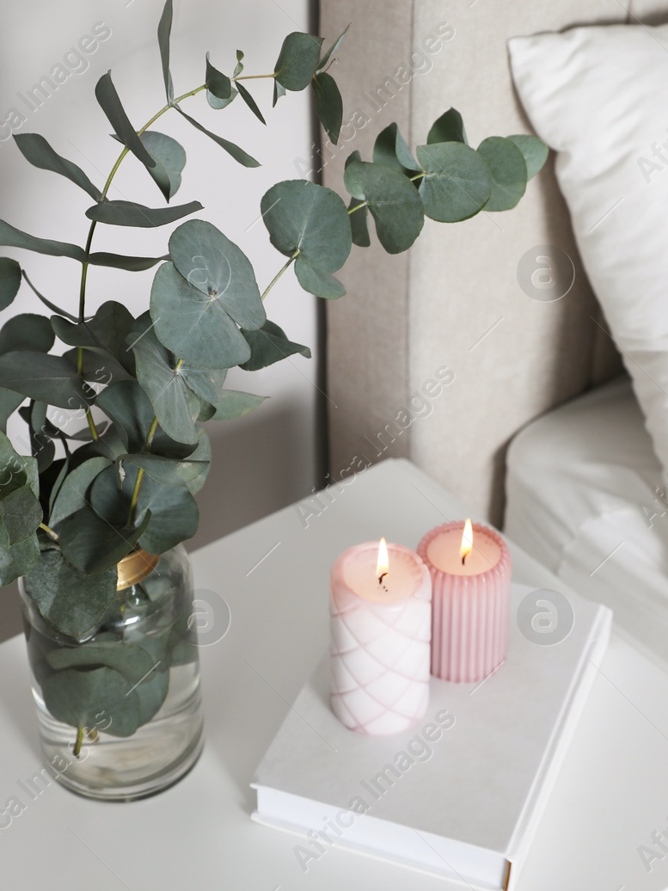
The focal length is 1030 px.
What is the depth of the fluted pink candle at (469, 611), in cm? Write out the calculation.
Edges: (458, 521), (476, 682)
True size ≈ 10.7 cm
Size in the image = sqrt((476 - 458)^2 + (682 - 521)^2) = 162 px
Distance from the camera = focal length * true size / size in the image = 1030 * 10.7 / 162 = 68.0 cm
